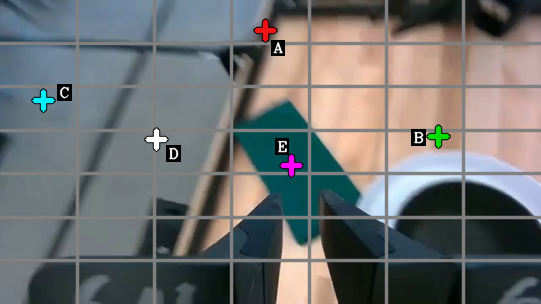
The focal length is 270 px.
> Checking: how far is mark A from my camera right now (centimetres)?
Approx. 56.4 centimeters.
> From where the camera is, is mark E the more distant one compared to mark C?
Nope.
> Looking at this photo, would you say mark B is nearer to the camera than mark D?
Yep.
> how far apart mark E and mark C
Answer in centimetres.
Approx. 246.9 centimeters.
